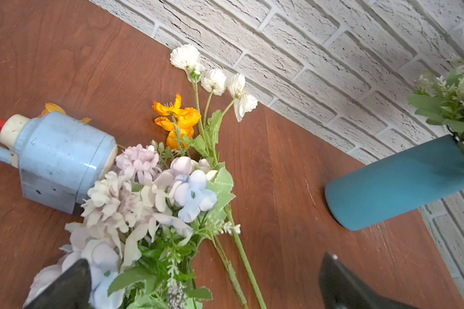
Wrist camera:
**Is the teal vase less or more of a hazard to an arm working on the right side of the view than to one on the left?**
more

**With only rightward moves allowed in the camera's view, which of the teal vase or the orange flower located at x=188, y=119 should be moved to close the gap between them?**
the orange flower

**If the photo were rotated 90 degrees clockwise, which would be further right: the teal vase or the orange flower located at x=188, y=119?**
the orange flower

